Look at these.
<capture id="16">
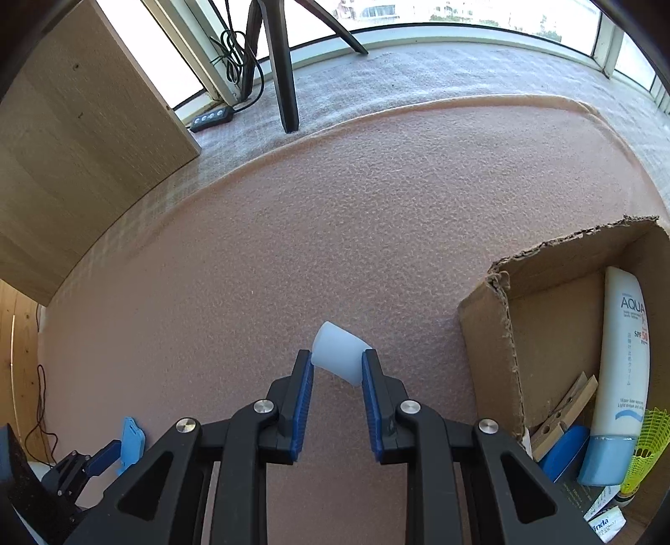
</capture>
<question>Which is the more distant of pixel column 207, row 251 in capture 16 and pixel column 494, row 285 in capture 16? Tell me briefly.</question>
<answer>Pixel column 207, row 251 in capture 16 is farther.</answer>
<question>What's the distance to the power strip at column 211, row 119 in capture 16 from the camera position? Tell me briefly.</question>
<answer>Somewhere near 24.1 centimetres.</answer>
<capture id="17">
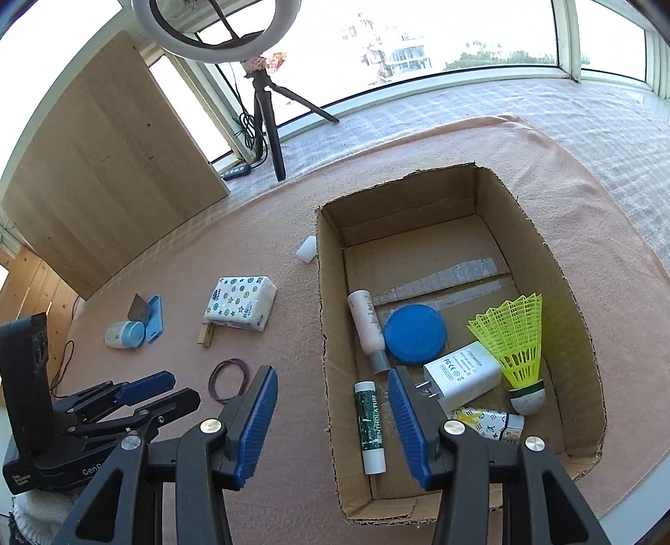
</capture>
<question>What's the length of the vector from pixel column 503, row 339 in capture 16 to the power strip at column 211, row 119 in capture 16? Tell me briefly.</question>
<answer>Around 35.3 centimetres, point to point.</answer>
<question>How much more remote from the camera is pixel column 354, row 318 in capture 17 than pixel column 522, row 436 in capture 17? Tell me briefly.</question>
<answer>Close to 8.4 centimetres.</answer>
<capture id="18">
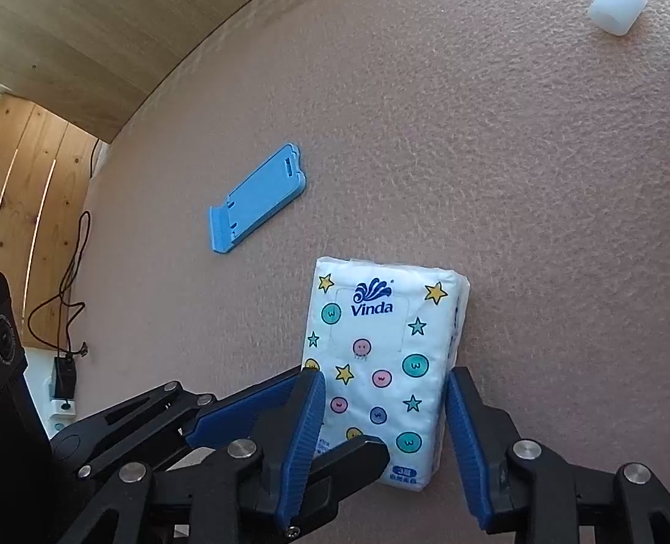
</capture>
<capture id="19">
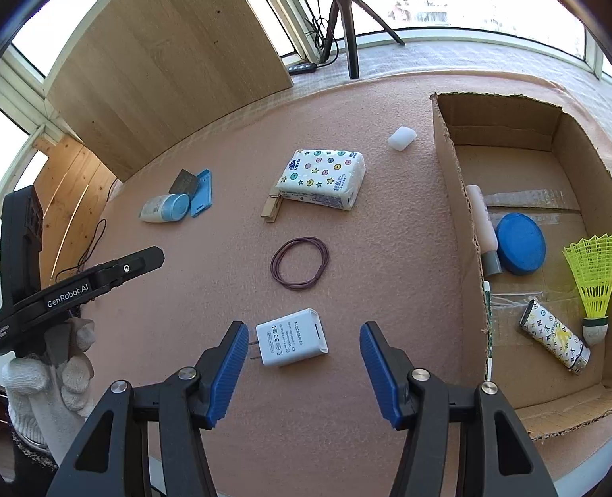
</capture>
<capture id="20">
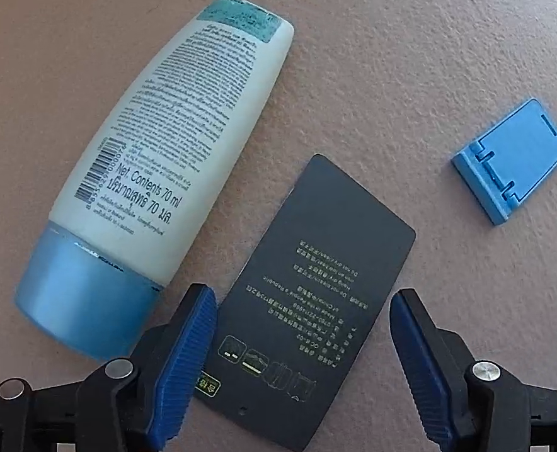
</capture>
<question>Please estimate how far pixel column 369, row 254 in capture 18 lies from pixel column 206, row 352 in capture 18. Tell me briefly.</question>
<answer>Roughly 13.4 centimetres.</answer>
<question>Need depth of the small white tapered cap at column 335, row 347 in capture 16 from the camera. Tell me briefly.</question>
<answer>Estimated at 11.5 centimetres.</answer>
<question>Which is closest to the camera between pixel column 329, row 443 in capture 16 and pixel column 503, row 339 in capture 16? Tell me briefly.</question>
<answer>It's pixel column 503, row 339 in capture 16.</answer>
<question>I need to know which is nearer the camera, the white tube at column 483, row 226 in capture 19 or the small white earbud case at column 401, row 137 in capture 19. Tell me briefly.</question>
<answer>The white tube, I think.</answer>
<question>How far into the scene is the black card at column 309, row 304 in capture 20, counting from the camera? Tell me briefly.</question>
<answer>It's about 13.2 centimetres away.</answer>
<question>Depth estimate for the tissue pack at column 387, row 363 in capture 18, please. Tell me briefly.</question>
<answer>Looks like 11.3 centimetres.</answer>
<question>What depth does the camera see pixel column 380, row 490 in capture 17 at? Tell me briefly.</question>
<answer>It's about 15.7 centimetres away.</answer>
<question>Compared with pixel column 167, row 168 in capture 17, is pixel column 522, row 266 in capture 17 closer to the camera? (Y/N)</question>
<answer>Y</answer>
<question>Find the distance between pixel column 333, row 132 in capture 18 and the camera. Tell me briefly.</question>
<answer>Looks like 19.3 centimetres.</answer>
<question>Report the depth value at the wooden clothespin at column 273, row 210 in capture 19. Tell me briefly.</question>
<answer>24.1 centimetres from the camera.</answer>
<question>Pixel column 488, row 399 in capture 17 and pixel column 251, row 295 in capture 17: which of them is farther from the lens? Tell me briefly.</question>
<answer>Pixel column 251, row 295 in capture 17.</answer>
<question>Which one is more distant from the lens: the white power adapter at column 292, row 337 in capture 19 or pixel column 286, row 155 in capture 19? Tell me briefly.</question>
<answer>Pixel column 286, row 155 in capture 19.</answer>
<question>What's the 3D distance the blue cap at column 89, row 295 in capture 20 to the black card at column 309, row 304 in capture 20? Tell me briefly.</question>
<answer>approx 7.2 centimetres</answer>
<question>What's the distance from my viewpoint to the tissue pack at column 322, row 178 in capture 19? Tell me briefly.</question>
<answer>Its depth is about 20.9 centimetres.</answer>
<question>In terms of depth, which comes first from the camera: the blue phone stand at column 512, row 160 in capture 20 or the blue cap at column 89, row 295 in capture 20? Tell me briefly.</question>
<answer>The blue cap is nearer.</answer>
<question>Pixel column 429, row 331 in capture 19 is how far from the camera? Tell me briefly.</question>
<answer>15.2 centimetres from the camera.</answer>
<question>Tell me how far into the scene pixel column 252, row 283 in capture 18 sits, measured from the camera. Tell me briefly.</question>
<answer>Somewhere near 21.1 centimetres.</answer>
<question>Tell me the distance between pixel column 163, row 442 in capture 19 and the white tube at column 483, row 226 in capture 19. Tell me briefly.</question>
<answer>Around 20.5 centimetres.</answer>
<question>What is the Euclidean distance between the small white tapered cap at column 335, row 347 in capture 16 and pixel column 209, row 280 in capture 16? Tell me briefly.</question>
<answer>Estimated: 12.0 centimetres.</answer>
